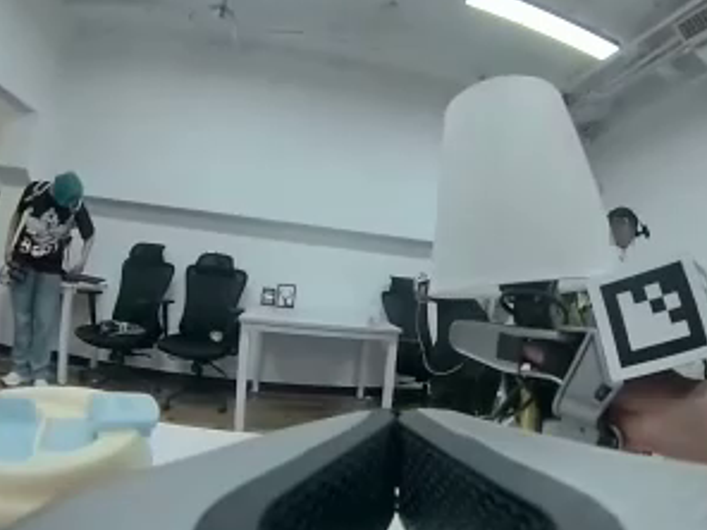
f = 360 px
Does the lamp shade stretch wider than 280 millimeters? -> No.
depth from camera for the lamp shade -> 245 millimeters.
